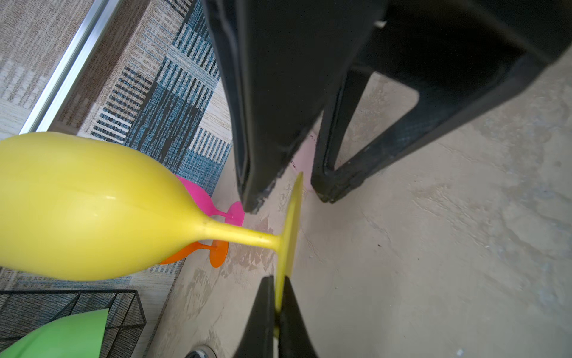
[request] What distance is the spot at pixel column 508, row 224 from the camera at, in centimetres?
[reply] 18.1cm
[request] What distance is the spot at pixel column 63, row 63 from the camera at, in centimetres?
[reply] 37.1cm
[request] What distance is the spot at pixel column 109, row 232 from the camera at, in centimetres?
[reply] 9.2cm
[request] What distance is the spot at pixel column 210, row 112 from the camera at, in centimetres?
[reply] 60.8cm
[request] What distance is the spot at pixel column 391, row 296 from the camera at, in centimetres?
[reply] 22.1cm
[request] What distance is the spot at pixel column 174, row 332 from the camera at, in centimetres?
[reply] 48.1cm
